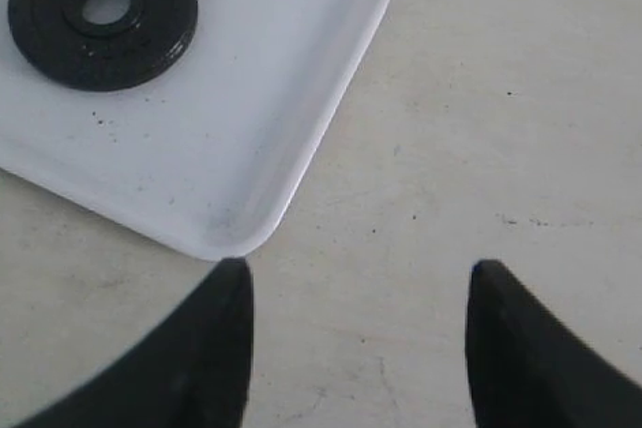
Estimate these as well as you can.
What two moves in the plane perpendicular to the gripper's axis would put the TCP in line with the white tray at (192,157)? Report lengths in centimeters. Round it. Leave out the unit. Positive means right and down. [-9, 6]
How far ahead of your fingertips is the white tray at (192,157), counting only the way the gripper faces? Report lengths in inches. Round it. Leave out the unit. 8
